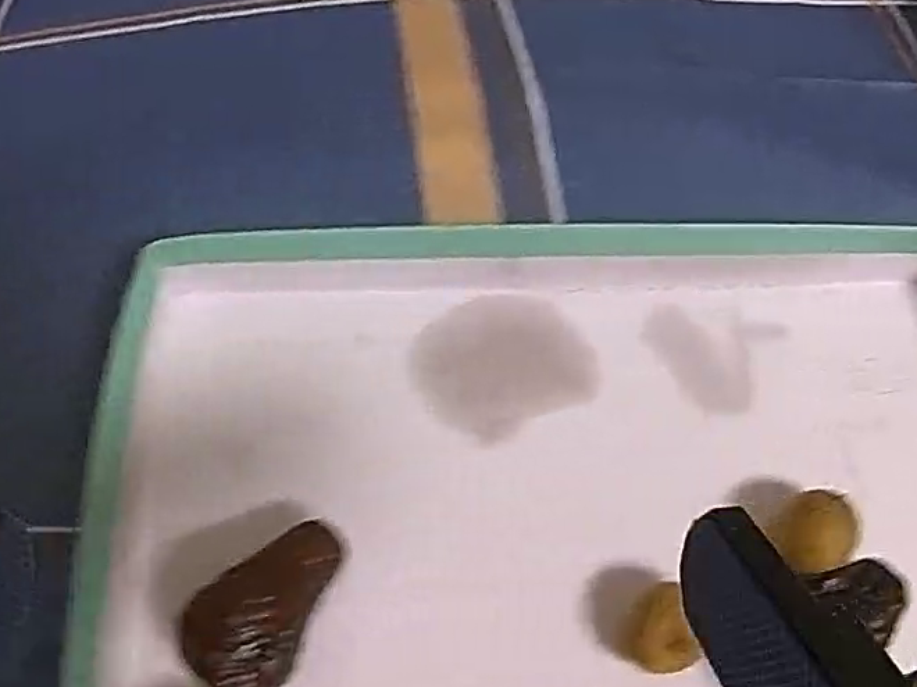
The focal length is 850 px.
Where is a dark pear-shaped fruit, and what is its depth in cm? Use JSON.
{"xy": [259, 609], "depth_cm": 20.6}
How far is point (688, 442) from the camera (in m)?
0.245
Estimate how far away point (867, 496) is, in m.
0.228
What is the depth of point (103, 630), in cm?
21.5
